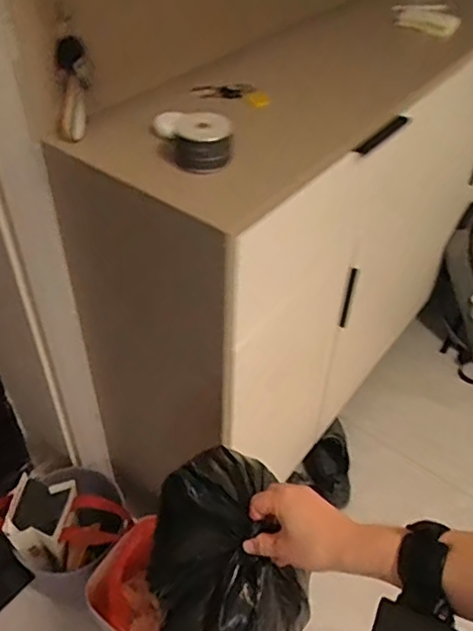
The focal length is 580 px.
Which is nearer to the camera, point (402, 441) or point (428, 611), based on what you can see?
point (428, 611)

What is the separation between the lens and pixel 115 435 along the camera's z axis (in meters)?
1.116

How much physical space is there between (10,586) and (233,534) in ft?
3.563

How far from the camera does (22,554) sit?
1.096m

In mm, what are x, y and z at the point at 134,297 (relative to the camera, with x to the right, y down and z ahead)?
(-143, -26, 818)

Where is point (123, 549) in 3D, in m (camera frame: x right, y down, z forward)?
(-0.208, 0.431, 1.087)

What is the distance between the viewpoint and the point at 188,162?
70.5 cm

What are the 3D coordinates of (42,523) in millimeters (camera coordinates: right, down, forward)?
(-361, 387, 1100)

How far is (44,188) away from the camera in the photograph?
803 mm

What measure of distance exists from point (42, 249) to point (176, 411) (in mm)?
318

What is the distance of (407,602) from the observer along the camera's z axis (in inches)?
18.11

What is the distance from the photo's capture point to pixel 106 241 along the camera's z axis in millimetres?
785

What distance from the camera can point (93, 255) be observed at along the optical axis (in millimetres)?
829

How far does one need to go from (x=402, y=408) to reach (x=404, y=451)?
124 millimetres

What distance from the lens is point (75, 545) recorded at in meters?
1.111

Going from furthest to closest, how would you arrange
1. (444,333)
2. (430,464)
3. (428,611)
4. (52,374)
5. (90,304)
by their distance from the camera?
(444,333) > (430,464) > (52,374) > (90,304) > (428,611)

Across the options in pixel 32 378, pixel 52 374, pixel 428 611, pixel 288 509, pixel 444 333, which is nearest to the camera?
pixel 428 611

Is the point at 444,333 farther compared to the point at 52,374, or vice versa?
the point at 444,333

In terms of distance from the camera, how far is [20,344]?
1132mm

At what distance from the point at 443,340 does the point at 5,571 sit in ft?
4.315

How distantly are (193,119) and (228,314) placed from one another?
0.245m

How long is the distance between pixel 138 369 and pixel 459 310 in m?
1.062

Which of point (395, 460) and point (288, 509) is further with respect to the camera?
point (395, 460)
